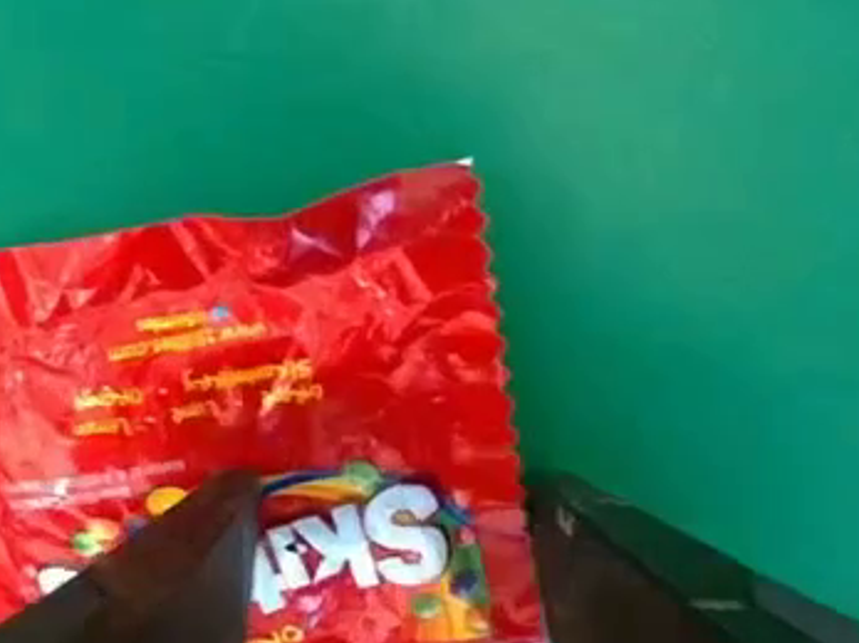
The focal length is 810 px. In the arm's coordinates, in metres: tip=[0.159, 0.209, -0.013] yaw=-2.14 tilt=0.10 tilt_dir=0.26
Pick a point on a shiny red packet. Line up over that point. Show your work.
Shiny red packet: pixel (137, 359)
Spot straight below the gripper: (395, 509)
Gap right in the image: about -0.032 m
Gap up in the image: about 0.024 m
Image right, in the arm's axes = (cos(yaw), sin(yaw)) = (cos(-2.14), sin(-2.14)) = (-0.539, -0.842)
Image up, in the arm's axes = (-sin(yaw), cos(yaw)) = (0.842, -0.539)
Move = gap right * image right + gap up * image up = -0.032 * (-0.539, -0.842) + 0.024 * (0.842, -0.539) = (0.037, 0.014) m
New position = tip + move = (0.159, 0.209) + (0.037, 0.014) = (0.196, 0.223) m
Distance to move = sqrt(0.037^2 + 0.014^2) = 0.040 m
Lined up before the move (within 0.02 m)? 0.040 >= 0.02, so no
